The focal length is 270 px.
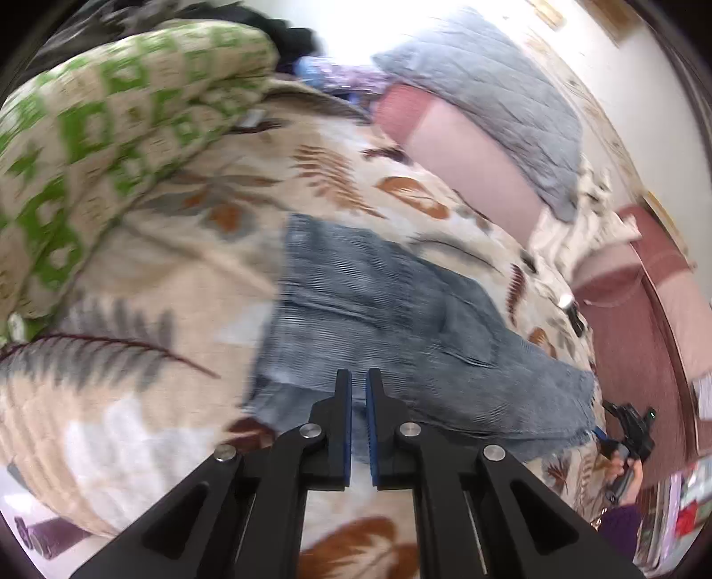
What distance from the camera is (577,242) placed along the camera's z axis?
57.3 cm

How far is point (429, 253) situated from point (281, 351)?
30.0 cm

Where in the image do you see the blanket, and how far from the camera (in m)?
(169, 276), 0.170 m

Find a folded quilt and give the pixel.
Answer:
(111, 134)

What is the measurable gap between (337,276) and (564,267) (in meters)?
0.759

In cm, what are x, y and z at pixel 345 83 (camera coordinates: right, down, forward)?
(-2.0, -48.7, 44.6)

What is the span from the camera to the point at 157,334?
0.491 feet

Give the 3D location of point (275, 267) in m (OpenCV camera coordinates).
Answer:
(-0.069, -0.034, 0.226)

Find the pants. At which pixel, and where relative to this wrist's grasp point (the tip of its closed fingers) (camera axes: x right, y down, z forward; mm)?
(392,321), offset (24, -26, 41)

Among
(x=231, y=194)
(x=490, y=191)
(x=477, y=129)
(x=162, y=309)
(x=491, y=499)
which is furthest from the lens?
(x=490, y=191)

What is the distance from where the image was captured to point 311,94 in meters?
0.381

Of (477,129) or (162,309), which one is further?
(477,129)

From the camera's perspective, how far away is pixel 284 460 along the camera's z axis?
64 mm

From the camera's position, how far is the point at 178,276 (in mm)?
174

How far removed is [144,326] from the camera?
0.479ft

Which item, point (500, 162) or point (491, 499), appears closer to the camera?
point (491, 499)

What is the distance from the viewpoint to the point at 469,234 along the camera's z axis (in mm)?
501

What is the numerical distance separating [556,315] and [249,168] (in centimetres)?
75.3

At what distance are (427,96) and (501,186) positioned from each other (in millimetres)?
283

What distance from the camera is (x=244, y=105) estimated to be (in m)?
0.285
